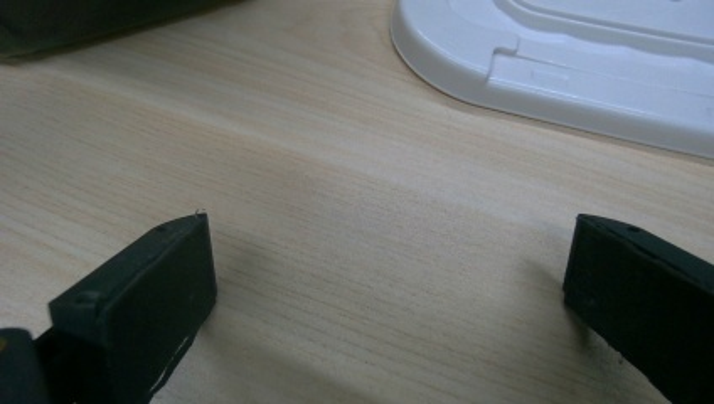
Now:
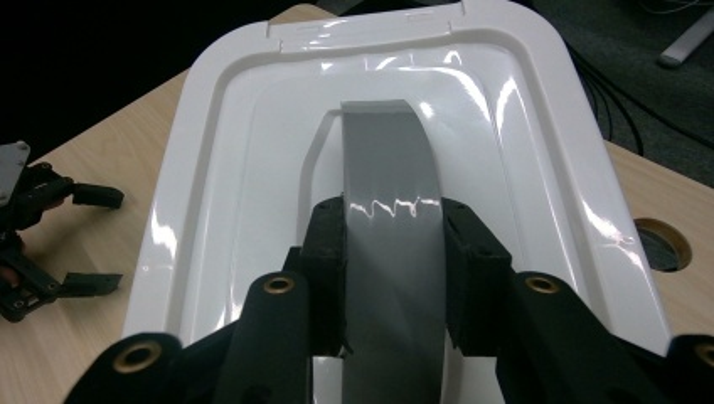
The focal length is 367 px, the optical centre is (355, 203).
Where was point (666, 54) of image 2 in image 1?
out of view
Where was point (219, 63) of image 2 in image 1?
out of view
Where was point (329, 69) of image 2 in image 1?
out of view
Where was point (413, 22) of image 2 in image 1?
out of view
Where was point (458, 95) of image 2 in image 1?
out of view
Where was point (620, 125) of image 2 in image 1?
out of view
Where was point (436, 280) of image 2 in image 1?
out of view
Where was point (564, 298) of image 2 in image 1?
on the gripper
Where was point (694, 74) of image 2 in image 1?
out of view
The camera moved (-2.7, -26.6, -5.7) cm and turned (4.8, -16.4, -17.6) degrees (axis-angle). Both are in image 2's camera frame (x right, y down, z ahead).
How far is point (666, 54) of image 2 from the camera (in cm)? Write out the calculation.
In image 1: out of view, so can't triangulate
Estimated depth ≈ 127.2 cm
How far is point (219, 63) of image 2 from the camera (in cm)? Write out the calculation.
In image 1: out of view, so can't triangulate
Estimated depth ≈ 18.6 cm
